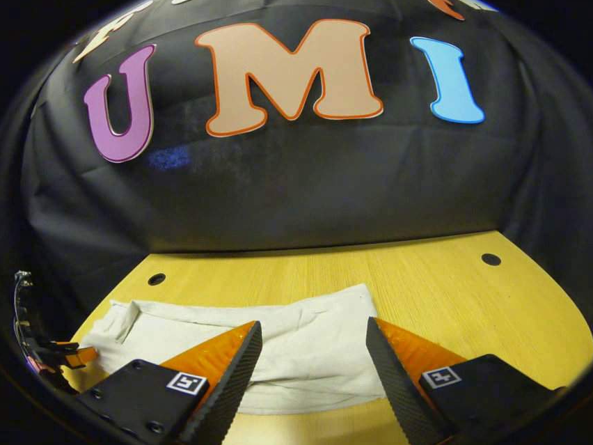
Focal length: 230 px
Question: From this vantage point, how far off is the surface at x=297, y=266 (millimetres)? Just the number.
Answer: 518

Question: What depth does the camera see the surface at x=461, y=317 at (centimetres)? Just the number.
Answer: 27.7

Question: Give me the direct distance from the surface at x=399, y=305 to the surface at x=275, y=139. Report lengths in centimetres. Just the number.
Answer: 42.3

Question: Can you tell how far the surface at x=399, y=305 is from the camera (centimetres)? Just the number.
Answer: 34.8

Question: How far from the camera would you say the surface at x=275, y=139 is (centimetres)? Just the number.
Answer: 41.2

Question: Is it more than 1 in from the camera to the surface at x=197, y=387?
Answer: Yes

